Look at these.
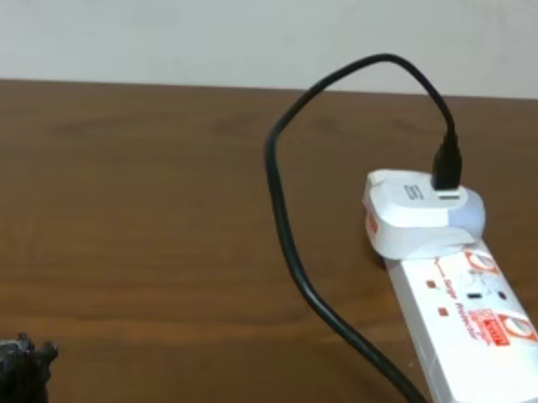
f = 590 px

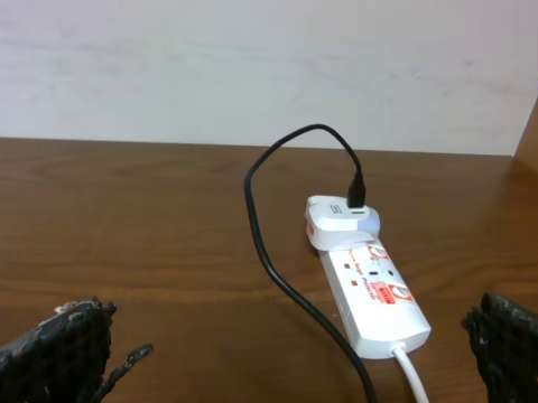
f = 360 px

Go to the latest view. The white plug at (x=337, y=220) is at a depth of 34.6 centimetres.
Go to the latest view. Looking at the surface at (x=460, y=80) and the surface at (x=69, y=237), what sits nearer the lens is the surface at (x=69, y=237).
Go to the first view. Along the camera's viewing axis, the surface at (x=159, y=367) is 31.1 centimetres out.
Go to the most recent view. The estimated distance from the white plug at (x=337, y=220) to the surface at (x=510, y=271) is 21.3 centimetres.
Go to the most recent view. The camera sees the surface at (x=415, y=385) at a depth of 25.2 centimetres.
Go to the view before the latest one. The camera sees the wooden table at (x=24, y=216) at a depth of 41.6 centimetres.
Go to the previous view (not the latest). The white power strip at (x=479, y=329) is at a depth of 30.2 centimetres.
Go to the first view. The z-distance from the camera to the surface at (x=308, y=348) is 32.5 centimetres.
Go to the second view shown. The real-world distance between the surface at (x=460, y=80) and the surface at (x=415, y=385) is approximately 53.7 centimetres.
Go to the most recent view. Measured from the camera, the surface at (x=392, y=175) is 56.9 centimetres away.
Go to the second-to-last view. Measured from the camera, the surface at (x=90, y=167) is 47.5 centimetres away.
